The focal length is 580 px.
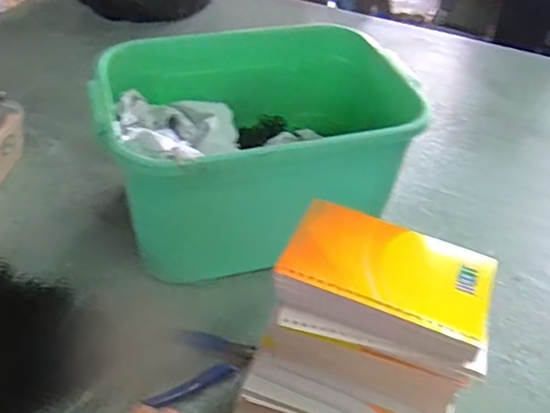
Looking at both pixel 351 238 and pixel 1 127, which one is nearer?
pixel 351 238

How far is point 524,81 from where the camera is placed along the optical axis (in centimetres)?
108.2

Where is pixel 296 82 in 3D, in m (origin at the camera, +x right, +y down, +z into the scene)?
(0.031, -0.176, 0.820)

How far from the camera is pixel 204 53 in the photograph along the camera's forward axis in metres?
0.721

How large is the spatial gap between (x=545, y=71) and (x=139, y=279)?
0.857m

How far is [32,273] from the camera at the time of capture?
61.0cm

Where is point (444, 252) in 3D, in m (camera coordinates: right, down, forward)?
(0.115, 0.031, 0.401)

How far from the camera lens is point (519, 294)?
67.8cm

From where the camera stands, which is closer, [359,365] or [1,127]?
[359,365]

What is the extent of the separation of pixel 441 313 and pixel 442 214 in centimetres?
42.7

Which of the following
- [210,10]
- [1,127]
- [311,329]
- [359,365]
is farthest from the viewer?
[210,10]

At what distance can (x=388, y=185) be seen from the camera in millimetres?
650

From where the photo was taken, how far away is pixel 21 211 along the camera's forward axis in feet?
2.321

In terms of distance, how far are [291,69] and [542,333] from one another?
44.4 centimetres

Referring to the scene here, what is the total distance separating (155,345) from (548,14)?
5.719ft

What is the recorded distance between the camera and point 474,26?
222.7cm

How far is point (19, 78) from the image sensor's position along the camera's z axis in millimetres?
939

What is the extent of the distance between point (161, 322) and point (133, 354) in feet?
0.151

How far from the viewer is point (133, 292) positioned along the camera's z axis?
2.054 feet

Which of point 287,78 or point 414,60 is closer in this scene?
point 287,78

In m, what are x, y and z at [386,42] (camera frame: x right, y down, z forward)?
(0.227, -0.333, 1.179)

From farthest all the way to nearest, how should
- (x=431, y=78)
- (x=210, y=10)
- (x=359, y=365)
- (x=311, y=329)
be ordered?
(x=210, y=10)
(x=431, y=78)
(x=359, y=365)
(x=311, y=329)

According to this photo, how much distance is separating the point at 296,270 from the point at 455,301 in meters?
0.100
